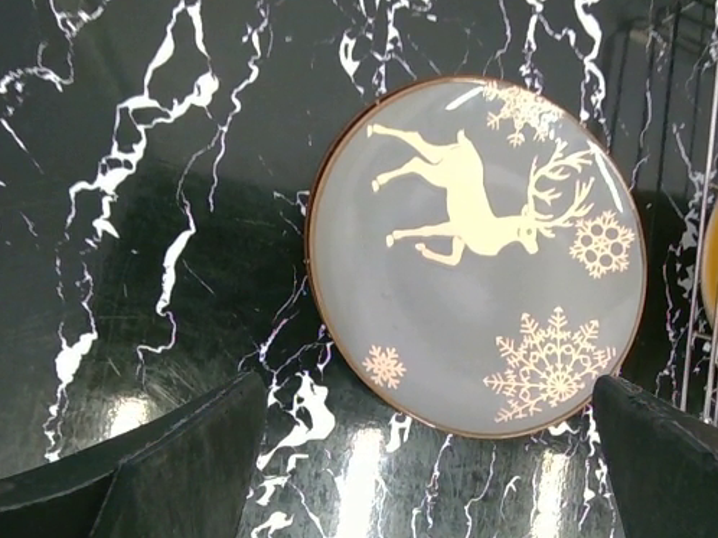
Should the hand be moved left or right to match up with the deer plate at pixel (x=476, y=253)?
Right.
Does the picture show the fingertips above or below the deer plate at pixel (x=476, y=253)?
Below.
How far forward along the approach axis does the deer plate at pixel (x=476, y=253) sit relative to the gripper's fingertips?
170 mm.
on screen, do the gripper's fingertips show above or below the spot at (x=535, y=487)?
Above.
